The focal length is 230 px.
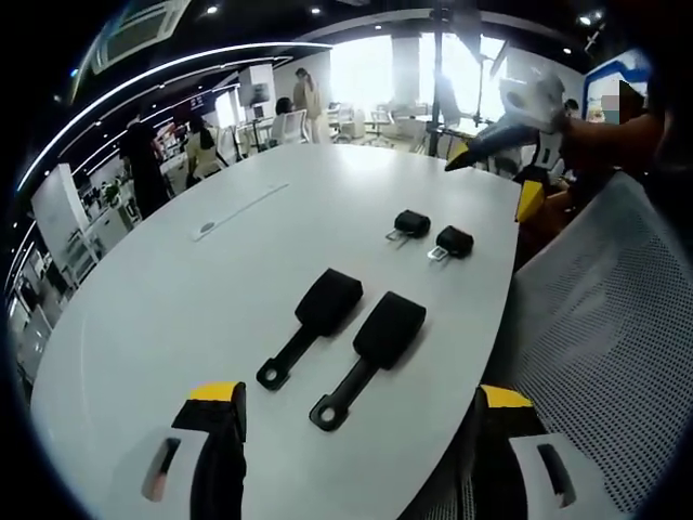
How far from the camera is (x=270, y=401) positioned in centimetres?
18.7

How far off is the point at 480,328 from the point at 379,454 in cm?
17.4

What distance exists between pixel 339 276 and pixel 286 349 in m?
0.10

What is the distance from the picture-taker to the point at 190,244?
37.6 cm

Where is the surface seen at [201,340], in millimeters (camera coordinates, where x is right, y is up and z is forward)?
(-190, -80, 227)

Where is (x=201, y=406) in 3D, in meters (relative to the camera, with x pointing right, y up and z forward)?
(-0.061, -0.052, 0.064)

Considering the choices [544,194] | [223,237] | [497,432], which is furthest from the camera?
[223,237]

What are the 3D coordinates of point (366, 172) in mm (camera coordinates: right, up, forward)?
(26, 272, 565)

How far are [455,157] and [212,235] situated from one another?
0.44 m

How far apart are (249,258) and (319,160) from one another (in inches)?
18.99

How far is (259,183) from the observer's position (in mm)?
563

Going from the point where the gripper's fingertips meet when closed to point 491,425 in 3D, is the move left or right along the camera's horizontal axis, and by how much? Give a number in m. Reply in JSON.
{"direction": "right", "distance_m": 0.046}

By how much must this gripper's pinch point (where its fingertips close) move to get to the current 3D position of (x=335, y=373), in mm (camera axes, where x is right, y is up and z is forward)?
(-25, -37, 94)

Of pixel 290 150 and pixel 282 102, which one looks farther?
pixel 282 102

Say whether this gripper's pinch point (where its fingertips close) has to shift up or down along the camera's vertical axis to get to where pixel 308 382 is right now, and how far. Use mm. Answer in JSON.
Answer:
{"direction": "down", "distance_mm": 46}

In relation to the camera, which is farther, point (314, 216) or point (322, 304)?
point (314, 216)

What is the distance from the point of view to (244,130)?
2.71 metres

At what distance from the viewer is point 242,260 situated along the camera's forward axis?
0.33 m

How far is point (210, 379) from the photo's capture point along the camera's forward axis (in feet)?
0.64

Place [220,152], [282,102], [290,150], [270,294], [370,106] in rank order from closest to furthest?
[270,294] < [290,150] < [220,152] < [282,102] < [370,106]

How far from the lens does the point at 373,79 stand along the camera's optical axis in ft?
10.01

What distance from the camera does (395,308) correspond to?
227 mm

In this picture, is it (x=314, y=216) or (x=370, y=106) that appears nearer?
(x=314, y=216)

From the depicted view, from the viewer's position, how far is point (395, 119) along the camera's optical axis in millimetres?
3398

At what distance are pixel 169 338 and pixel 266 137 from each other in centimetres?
347.7

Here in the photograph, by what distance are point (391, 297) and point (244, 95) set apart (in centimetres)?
428.5

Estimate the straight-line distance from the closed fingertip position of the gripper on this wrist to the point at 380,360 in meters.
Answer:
0.09
